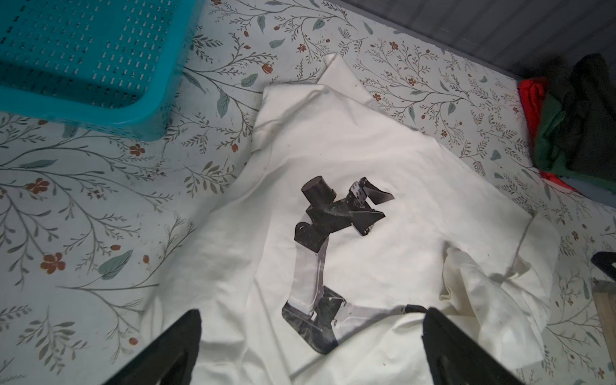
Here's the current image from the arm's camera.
Depth to the spot at pixel (x=482, y=83), please. In inches, please.
=> 18.4
By what amount is the spot at pixel (x=298, y=143) deeper than the spot at pixel (x=196, y=340)? In inches, please.
=> 8.5
Which one is closer up, the spot at pixel (x=138, y=321) or the spot at pixel (x=67, y=77)?
=> spot at pixel (x=138, y=321)
Depth of the spot at pixel (x=335, y=224) from the viewer? In inches, please.
=> 11.9
